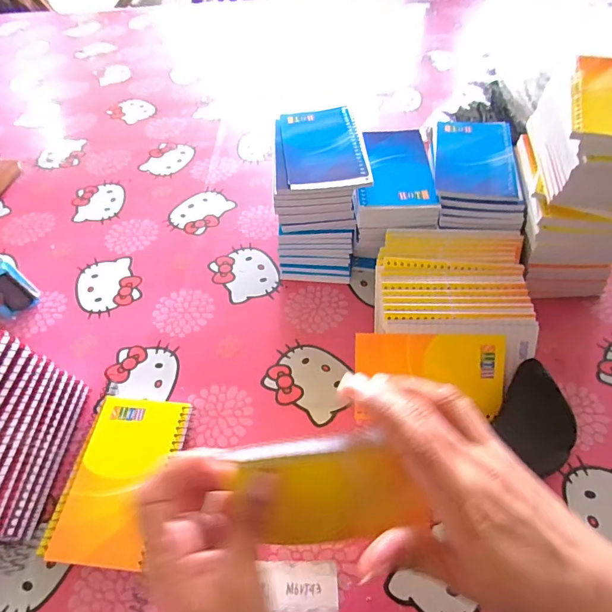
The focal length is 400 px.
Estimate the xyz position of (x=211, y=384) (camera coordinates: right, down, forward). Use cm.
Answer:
(-9.3, 7.8, 39.6)

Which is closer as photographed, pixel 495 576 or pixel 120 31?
pixel 495 576

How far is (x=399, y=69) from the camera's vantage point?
749mm

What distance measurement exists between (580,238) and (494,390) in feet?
0.559

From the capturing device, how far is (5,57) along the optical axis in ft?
2.833

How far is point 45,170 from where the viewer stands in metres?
0.615

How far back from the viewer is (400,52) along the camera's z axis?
80.1 cm

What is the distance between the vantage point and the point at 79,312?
0.456m

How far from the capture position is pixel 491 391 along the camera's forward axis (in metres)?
0.356

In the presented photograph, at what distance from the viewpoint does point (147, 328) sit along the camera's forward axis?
0.439 meters

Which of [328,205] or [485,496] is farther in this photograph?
[328,205]

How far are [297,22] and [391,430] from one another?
1.018 m

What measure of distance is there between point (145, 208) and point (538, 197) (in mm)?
472

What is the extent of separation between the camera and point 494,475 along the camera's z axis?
189 millimetres

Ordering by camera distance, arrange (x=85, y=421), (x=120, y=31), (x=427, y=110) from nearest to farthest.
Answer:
(x=85, y=421) → (x=427, y=110) → (x=120, y=31)

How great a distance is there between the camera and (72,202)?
0.565 m

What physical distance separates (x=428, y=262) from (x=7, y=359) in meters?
0.359

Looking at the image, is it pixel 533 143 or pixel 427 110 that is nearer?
pixel 533 143

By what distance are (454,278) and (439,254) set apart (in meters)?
0.030

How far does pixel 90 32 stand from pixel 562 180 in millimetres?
1040

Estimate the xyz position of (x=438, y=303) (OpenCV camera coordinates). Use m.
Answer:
(0.121, -0.002, 0.365)

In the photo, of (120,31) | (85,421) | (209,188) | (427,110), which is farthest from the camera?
(120,31)

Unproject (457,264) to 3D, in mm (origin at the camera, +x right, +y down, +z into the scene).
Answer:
(145, -40, 385)
